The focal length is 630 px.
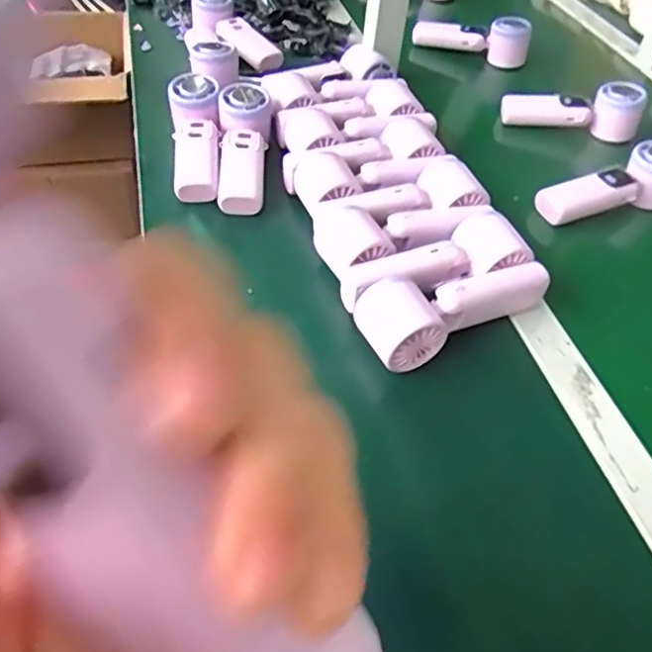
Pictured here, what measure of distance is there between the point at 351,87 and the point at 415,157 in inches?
5.63

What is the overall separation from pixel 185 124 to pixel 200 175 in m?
0.085

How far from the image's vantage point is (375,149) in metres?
0.628

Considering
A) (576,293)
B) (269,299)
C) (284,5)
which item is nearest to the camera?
(269,299)

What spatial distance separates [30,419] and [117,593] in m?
0.033

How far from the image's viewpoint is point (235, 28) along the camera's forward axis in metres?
0.838

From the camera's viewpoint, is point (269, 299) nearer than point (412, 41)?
Yes

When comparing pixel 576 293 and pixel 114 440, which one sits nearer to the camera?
pixel 114 440

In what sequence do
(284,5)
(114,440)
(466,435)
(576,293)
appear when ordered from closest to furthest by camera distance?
(114,440)
(466,435)
(576,293)
(284,5)

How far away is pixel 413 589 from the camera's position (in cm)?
56.7

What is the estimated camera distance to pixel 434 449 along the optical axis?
0.562m

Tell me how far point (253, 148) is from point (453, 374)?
0.305 meters

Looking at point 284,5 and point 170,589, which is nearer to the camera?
point 170,589

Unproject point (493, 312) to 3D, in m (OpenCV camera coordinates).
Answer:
(0.138, -0.012, 0.518)

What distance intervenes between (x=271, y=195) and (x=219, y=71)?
227 millimetres

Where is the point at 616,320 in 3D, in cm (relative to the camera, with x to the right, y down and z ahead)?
(35.1, -0.7, 75.5)

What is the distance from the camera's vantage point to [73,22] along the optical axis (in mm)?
1353

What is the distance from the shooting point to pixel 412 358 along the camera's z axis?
48.0cm

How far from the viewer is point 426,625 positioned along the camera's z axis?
0.556 meters

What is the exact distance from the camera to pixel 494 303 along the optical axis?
51.1 cm

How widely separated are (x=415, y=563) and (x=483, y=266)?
0.884 ft

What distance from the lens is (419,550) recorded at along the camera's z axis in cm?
57.1

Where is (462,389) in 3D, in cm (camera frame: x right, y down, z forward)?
(11.6, 5.4, 53.8)
